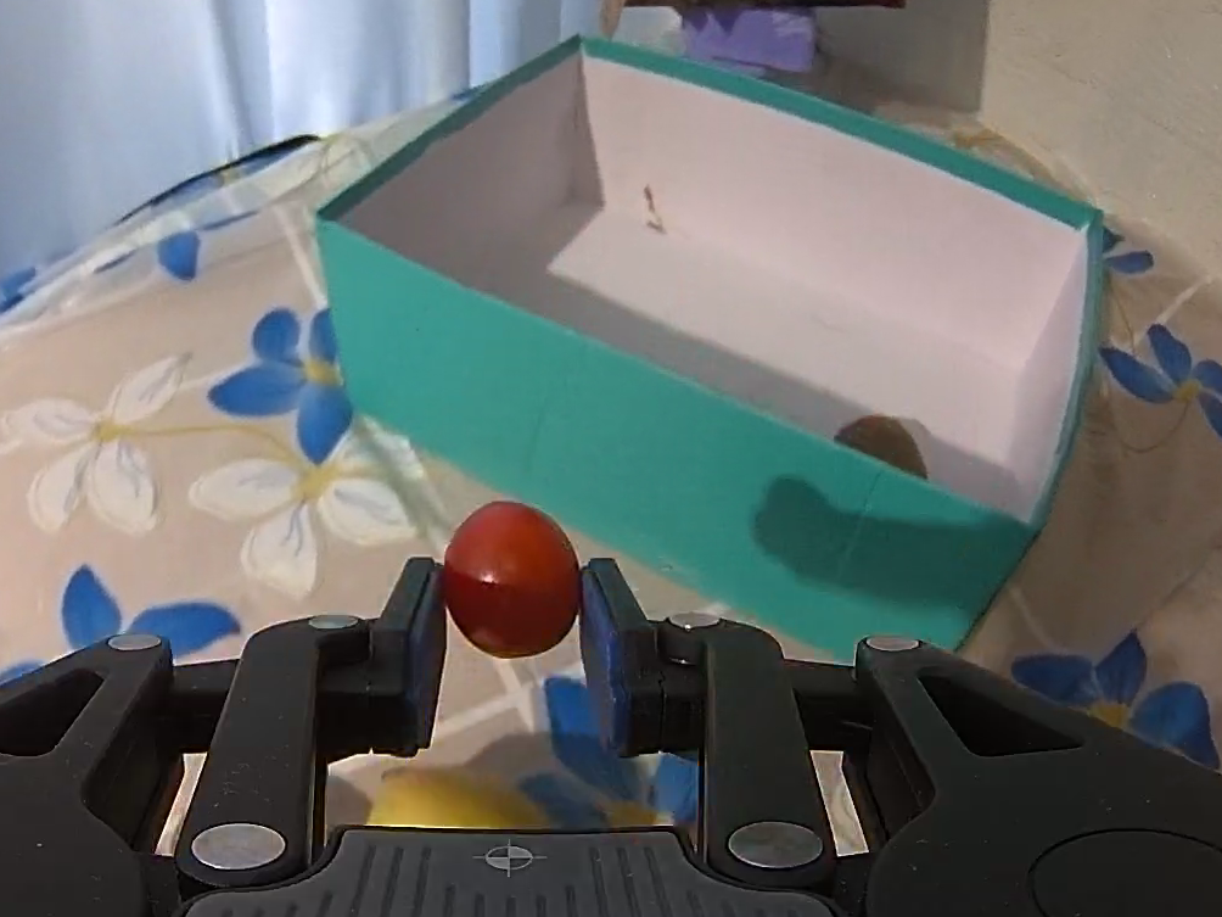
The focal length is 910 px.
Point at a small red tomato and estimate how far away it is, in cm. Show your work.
Pixel: (513, 560)
Opposite edges: (511, 502), (511, 657)
Apparent size = 657 - 502 = 155 px
Actual size ≈ 2.4 cm
Depth = focal length × actual size / apparent size = 910 × 2.4 / 155 = 14.1 cm
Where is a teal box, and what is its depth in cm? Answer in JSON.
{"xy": [627, 291], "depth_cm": 47.6}
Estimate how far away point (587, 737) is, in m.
0.31
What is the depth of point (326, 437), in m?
0.41
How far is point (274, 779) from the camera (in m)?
0.07
